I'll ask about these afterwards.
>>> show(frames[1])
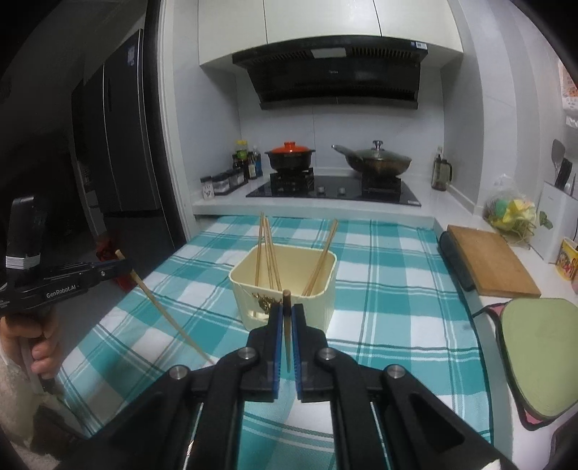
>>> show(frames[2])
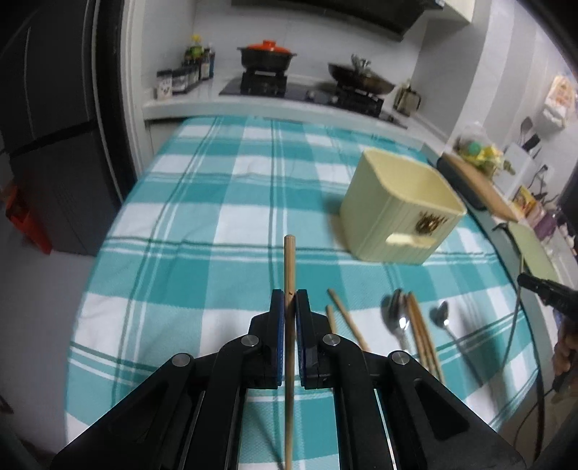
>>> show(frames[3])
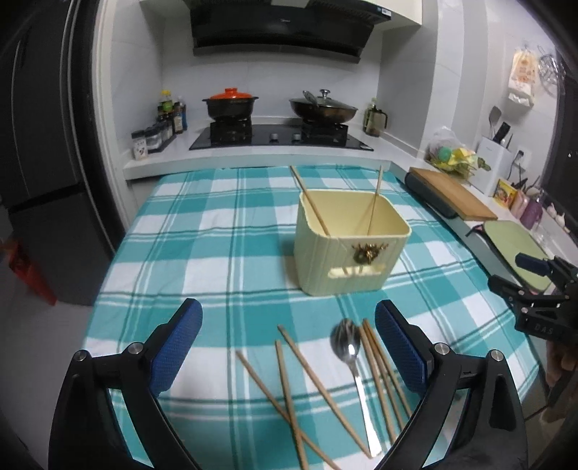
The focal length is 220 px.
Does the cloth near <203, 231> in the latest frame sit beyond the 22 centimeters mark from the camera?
Yep.

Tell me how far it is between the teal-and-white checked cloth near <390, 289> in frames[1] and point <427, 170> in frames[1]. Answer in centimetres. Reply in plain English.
The actual distance between the teal-and-white checked cloth near <390, 289> in frames[1] and point <427, 170> in frames[1] is close to 99 centimeters.

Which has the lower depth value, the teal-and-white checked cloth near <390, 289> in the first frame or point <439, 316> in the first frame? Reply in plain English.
Measured from the camera, the closer of the teal-and-white checked cloth near <390, 289> in the first frame and point <439, 316> in the first frame is point <439, 316> in the first frame.

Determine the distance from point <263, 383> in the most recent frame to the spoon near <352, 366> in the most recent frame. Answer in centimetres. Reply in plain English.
The direct distance between point <263, 383> in the most recent frame and the spoon near <352, 366> in the most recent frame works out to 12 centimeters.

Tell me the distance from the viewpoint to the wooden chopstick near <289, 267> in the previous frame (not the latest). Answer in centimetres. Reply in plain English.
Seen from the camera, the wooden chopstick near <289, 267> in the previous frame (not the latest) lies at a depth of 14 centimeters.

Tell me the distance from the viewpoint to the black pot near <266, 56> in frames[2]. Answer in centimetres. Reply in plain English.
Measured from the camera, the black pot near <266, 56> in frames[2] is 62 centimeters away.

